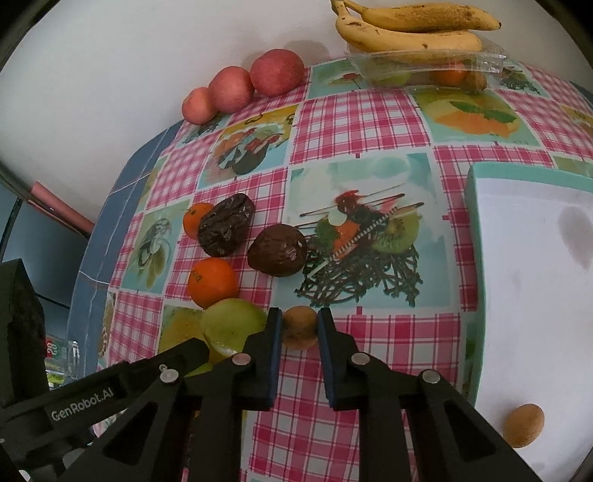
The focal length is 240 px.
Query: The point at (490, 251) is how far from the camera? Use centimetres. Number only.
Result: 10.7
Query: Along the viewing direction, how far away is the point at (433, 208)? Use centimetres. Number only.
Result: 13.7
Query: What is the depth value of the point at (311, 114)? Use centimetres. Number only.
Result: 22.9
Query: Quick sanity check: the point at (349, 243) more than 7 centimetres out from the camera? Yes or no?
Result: Yes
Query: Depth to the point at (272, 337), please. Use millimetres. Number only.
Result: 90
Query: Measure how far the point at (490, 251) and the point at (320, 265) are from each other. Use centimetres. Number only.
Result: 11.3
